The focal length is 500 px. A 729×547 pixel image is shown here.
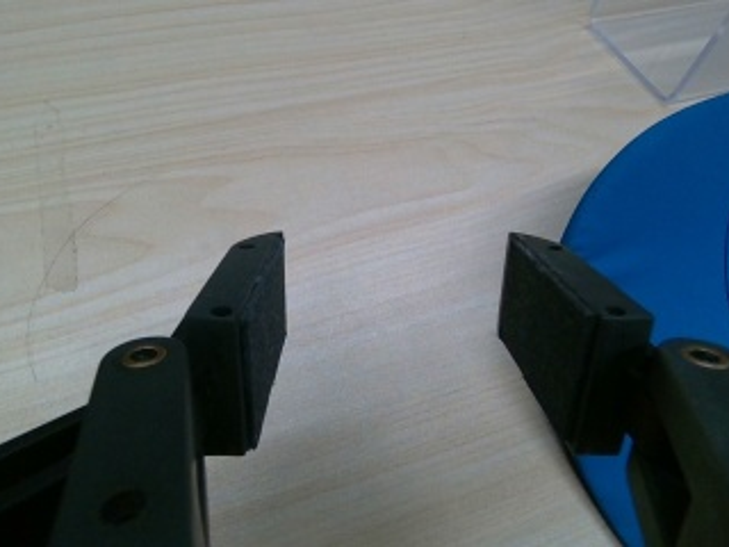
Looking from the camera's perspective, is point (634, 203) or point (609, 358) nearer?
point (609, 358)

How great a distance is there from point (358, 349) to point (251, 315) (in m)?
0.072

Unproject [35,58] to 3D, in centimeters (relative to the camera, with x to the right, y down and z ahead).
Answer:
(-14.2, -9.3, 21.1)

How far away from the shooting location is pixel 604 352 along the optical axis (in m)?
0.076

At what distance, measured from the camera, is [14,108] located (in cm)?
19.5

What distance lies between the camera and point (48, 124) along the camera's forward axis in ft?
0.629

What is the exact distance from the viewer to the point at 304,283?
0.527 feet

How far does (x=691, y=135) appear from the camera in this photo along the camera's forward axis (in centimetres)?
14.3

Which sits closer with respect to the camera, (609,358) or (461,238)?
(609,358)

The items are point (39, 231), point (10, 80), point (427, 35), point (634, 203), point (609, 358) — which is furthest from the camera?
point (427, 35)

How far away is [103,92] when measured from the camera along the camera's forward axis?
0.203 m

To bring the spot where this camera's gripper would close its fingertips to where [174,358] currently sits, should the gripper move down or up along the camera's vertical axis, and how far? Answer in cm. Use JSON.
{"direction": "down", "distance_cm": 1.7}

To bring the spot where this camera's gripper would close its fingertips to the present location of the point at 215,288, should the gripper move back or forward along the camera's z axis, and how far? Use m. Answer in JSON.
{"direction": "back", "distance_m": 0.021}

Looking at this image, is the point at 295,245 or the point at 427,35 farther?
the point at 427,35

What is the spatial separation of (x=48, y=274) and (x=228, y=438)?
0.112 meters

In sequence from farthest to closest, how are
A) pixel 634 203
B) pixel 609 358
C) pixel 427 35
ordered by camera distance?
1. pixel 427 35
2. pixel 634 203
3. pixel 609 358

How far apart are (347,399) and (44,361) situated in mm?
89

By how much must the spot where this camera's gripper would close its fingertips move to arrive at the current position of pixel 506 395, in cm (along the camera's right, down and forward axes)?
(3.7, 4.0, 3.7)

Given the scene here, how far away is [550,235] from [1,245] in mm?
187

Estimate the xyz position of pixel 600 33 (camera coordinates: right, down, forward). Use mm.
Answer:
(118, -120, 246)

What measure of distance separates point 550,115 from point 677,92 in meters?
0.059

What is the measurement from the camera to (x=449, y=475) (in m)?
0.132

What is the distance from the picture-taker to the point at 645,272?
145 millimetres

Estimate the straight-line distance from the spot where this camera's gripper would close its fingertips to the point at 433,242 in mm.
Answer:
68

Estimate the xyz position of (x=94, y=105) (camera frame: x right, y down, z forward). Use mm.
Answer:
(-109, -68, 198)

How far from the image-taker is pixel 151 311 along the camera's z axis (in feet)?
0.500

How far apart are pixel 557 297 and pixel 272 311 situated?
5.3cm
